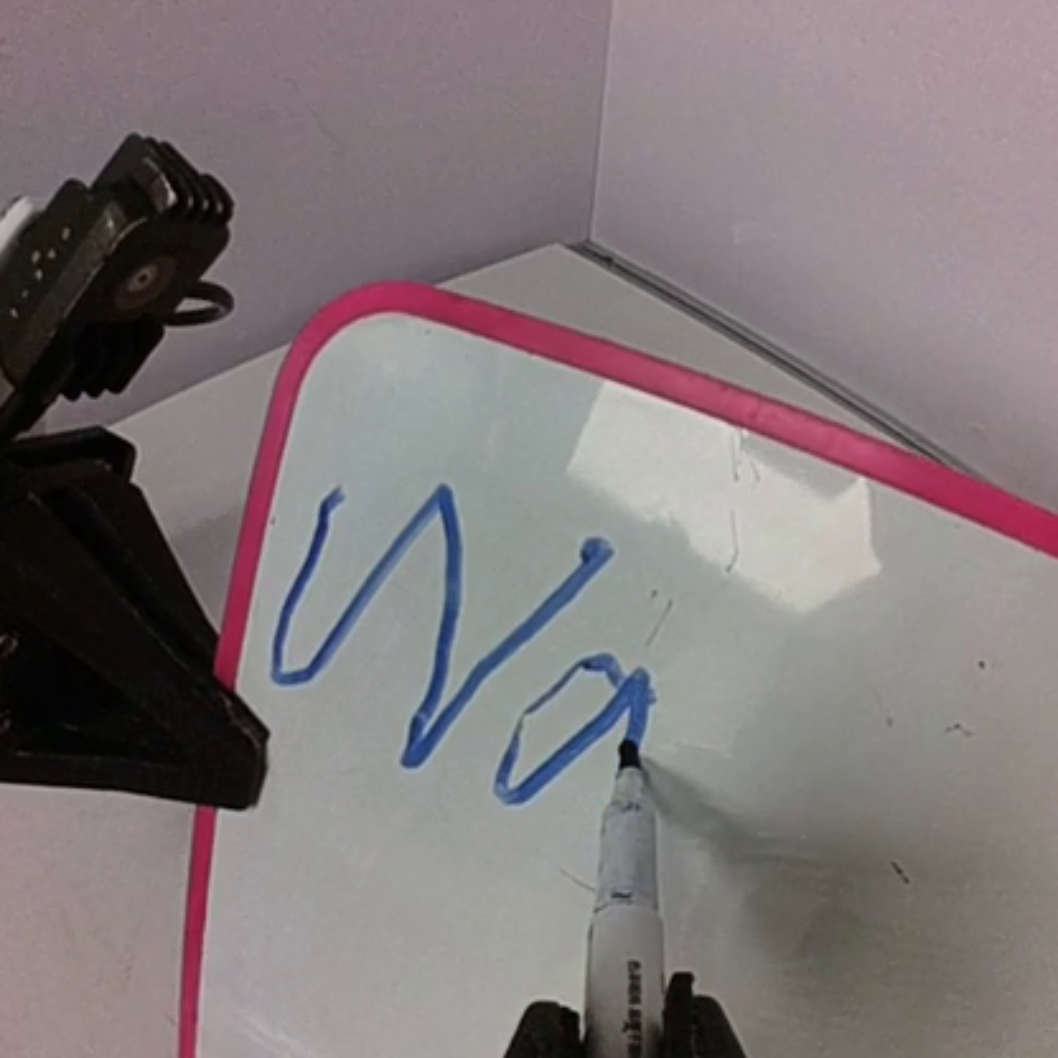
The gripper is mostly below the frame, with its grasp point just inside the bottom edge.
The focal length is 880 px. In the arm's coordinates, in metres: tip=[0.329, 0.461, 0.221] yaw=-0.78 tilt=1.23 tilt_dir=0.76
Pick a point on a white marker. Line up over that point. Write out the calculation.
White marker: pixel (621, 911)
Going straight down, the gripper lands at: (636, 1033)
Gap right in the image ≈ -0.001 m
Gap up in the image ≈ 0.018 m
Image right, in the arm's axes = (cos(yaw), sin(yaw)) = (cos(-0.78), sin(-0.78)) = (0.711, -0.703)
Image up, in the arm's axes = (-sin(yaw), cos(yaw)) = (0.703, 0.711)
Move = gap right × image right + gap up × image up = -0.001 × (0.711, -0.703) + 0.018 × (0.703, 0.711) = (0.012, 0.014) m
New position = tip + move = (0.329, 0.461) + (0.012, 0.014) = (0.341, 0.475) m
Length of the move = √(0.012² + 0.014²) = 0.018 m
Lined up before moving (within 0.02 m)? 0.018 < 0.02, so yes
